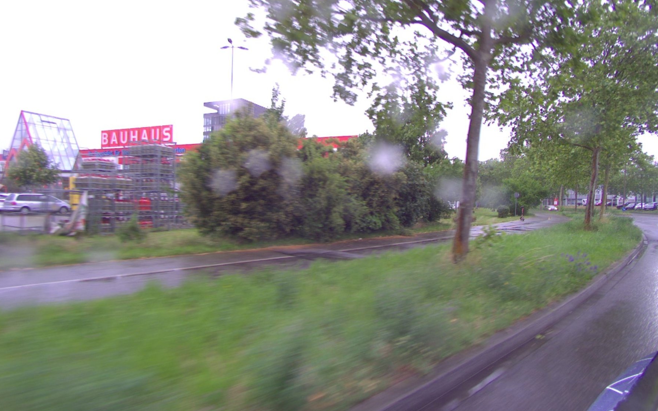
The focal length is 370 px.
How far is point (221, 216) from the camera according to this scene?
11054 mm

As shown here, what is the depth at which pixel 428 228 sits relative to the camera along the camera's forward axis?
60.7 ft

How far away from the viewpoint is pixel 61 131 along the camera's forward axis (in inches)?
2600

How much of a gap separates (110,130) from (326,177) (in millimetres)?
61975

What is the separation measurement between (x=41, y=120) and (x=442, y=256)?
77603mm

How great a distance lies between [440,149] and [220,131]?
21.1m

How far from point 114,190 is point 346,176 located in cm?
1017

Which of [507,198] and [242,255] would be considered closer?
[242,255]

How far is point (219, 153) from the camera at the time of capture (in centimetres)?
1136

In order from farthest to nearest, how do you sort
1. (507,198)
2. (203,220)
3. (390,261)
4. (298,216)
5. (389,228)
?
1. (507,198)
2. (389,228)
3. (298,216)
4. (203,220)
5. (390,261)

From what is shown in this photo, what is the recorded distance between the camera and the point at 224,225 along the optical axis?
35.7ft

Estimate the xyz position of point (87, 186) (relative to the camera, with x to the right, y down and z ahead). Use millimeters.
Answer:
(-10127, -765, 15253)

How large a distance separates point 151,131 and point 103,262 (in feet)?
185

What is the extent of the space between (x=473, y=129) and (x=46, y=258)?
360 inches

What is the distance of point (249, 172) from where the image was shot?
10824 mm

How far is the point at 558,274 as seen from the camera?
7098mm

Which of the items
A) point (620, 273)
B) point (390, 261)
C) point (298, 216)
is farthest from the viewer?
point (298, 216)

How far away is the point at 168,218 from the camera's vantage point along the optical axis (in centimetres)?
1764

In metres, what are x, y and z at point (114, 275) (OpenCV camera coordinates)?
(-3.98, 1.24, 6.74)

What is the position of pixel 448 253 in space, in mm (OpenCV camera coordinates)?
(2367, 914, 7273)

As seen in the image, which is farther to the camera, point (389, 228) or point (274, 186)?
point (389, 228)

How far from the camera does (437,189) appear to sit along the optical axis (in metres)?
20.7

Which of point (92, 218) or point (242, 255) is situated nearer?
point (242, 255)
